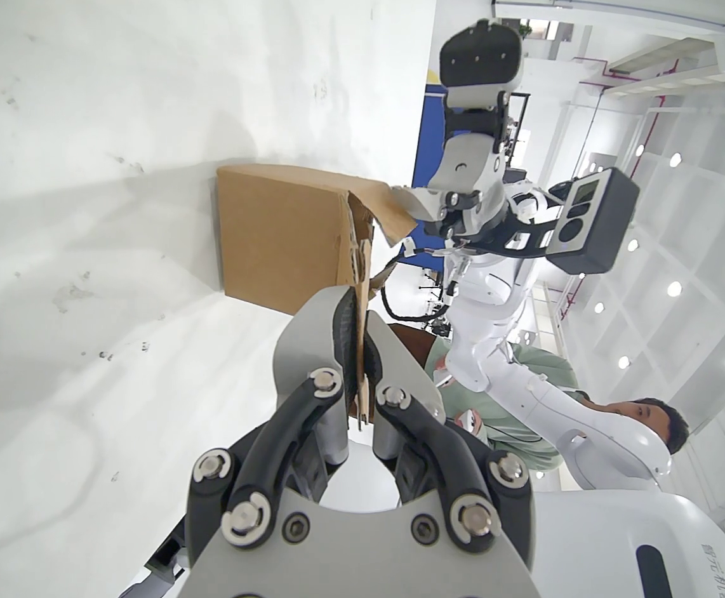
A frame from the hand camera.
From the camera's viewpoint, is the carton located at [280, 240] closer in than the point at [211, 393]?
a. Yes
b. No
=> a
